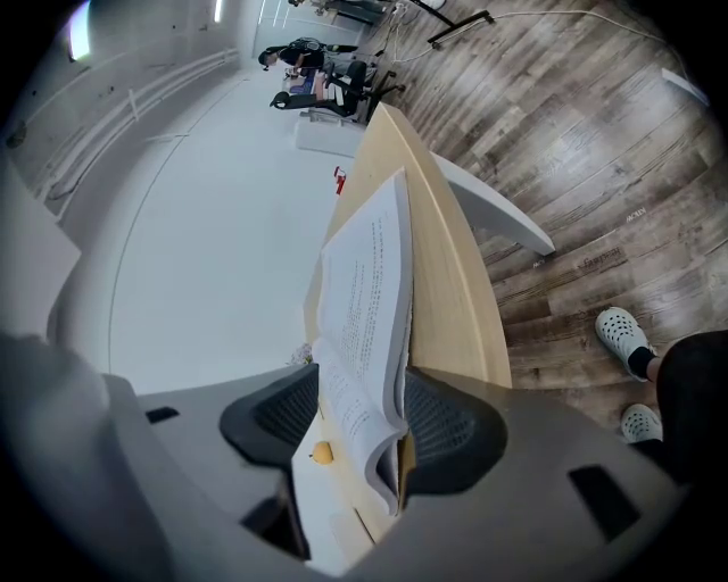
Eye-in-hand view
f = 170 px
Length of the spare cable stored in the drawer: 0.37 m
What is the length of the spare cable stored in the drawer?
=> 0.37 m
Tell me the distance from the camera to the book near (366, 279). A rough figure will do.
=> 13 centimeters
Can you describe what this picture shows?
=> A gripper with two dark textured pads is around an open book at a light wooden table, with a wood-look floor, someone's feet in white clogs on the right, and a person near a black chair in the background.
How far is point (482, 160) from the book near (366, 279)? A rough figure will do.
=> 102 centimeters
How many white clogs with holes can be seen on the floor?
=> Two clogs
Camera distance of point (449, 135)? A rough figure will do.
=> 80 centimeters
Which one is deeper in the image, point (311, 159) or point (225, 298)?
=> point (311, 159)
